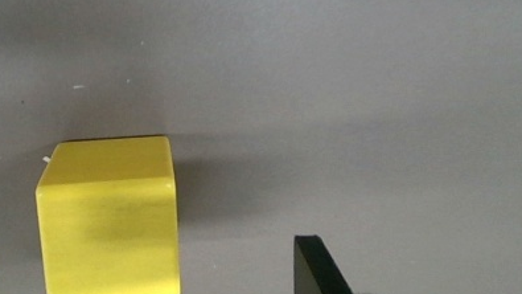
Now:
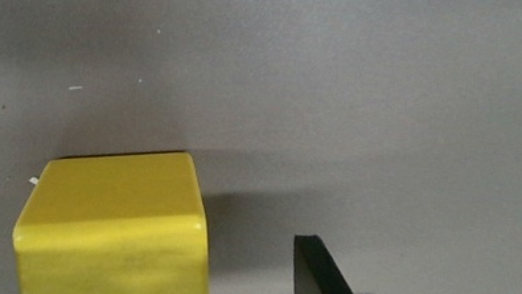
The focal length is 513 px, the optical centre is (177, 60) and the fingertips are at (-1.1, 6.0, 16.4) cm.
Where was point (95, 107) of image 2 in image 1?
[93, 101]
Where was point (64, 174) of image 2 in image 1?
[70, 153]
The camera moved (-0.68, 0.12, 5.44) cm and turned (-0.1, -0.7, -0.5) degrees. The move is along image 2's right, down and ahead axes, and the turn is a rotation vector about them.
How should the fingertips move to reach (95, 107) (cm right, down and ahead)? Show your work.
Match in image 1: (93, 101)
Lens distortion: small
Without the rotation = (93, 101) rotated by (0.1, 0.7, 0.5) degrees = (99, 99)
Disparity in y = 99 - 107 = -8 px, too small to triangulate
Depth: about 17.8 cm
Right of the camera = (x - centre x) * depth / focal length = (95 - 177) * 17.8 / 513 = -2.8 cm
Down from the camera = (y - centre y) * depth / focal length = (107 - 60) * 17.8 / 513 = 1.6 cm
From the fingertips = (right, down, depth) - fingertips = (-2.8, 1.6, 17.8) - (-1.1, 6.0, 16.4) = (-1.7, -4.4, 1.4) cm
Is that point where the fingertips would close? no
